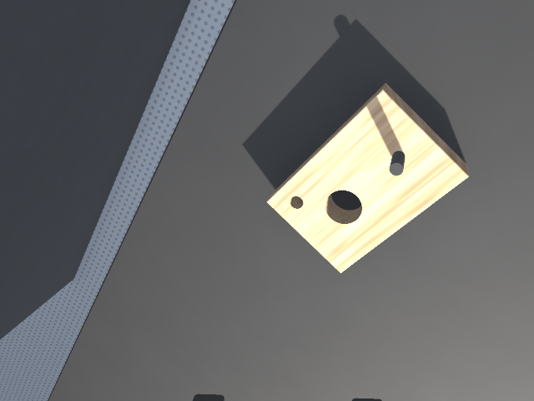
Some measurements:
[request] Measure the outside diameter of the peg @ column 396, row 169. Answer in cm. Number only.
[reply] 0.9
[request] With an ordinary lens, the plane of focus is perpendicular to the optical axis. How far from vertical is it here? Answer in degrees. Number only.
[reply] 60
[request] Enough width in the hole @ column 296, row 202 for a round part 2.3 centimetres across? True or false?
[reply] False.
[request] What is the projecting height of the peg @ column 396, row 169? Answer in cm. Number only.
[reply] 2.6
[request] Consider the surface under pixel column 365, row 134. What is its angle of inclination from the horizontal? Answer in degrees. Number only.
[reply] 0
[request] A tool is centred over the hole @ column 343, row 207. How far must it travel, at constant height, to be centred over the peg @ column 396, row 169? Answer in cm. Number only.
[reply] 5.8
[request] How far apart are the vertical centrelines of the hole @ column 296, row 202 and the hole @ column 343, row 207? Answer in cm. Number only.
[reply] 3.7
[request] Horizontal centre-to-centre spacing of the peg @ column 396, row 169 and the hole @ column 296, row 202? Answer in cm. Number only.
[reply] 8.6
